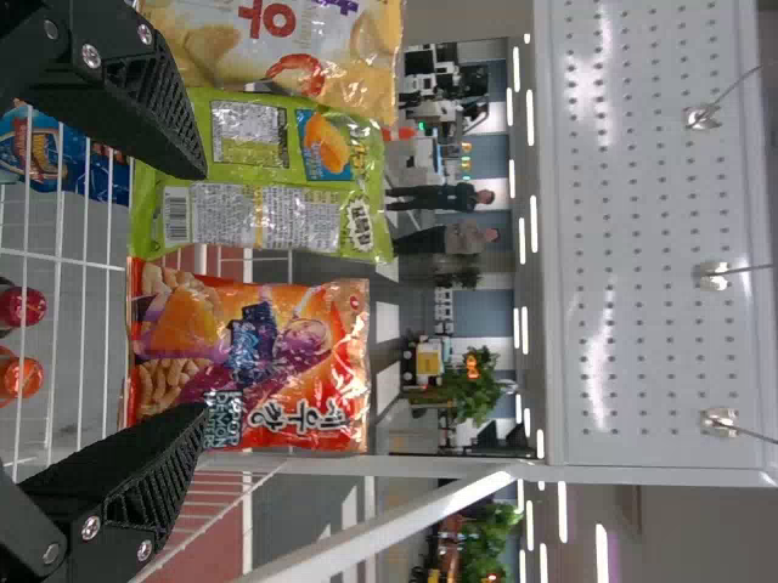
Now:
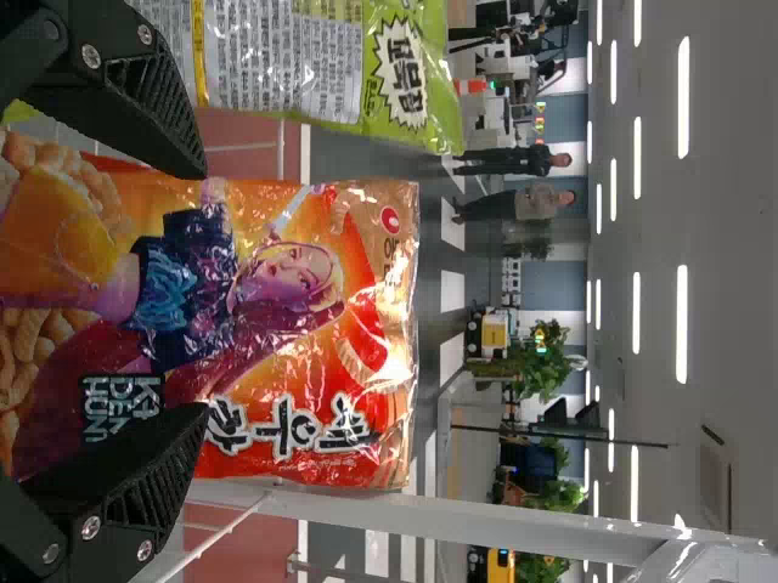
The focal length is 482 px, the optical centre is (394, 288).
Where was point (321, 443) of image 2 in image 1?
[321, 425]
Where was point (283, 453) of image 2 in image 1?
[302, 431]
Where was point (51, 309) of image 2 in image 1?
[187, 358]
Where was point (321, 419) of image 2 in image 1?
[321, 412]
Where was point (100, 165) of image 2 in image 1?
[209, 283]
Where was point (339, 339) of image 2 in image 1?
[329, 368]
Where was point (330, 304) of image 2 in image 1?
[324, 350]
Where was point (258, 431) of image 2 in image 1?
[289, 419]
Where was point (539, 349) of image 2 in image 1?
[471, 374]
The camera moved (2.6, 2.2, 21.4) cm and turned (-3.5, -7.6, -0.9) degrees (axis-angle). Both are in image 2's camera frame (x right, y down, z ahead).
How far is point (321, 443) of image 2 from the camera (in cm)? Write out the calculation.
Same point in image 1: (321, 425)
Lens distortion: small
Without the rotation = (321, 425) rotated by (3.5, 7.6, 0.9) degrees = (384, 392)
Disparity in x = 384 − 321 = 63 px
Pixels from centre = 384 − 394 = -10 px
Depth = (focal length × move right − pixels from centre × move ahead) / disparity = (482 × 2.6 − (-10) × 21.4) / 63 = (1253.2 − (-214)) / 63 = 1467.2 / 63 = 23.3 cm
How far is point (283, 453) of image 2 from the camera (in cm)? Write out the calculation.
Same point in image 1: (302, 431)
Lens distortion: small
Without the rotation = (302, 431) rotated by (3.5, 7.6, 0.9) degrees = (366, 397)
Disparity in x = 366 − 283 = 83 px
Pixels from centre = 366 − 394 = -28 px
Depth = (focal length × move right − pixels from centre × move ahead) / disparity = (482 × 2.6 − (-28) × 21.4) / 83 = (1253.2 − (-599.2)) / 83 = 1852.4 / 83 = 22.3 cm
